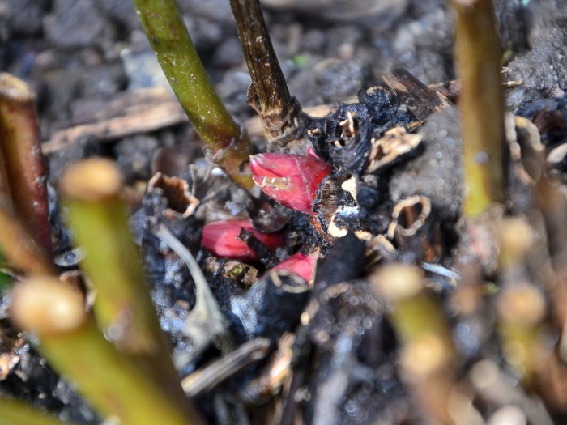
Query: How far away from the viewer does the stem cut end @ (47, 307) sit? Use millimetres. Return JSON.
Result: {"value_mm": 133}
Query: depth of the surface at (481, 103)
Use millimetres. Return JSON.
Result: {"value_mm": 179}
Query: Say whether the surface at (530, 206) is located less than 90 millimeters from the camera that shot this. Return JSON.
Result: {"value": false}
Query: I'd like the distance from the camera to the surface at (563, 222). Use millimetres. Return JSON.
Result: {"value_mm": 189}
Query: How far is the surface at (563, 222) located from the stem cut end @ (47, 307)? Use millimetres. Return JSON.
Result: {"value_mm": 105}
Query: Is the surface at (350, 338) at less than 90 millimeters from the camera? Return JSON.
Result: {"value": false}
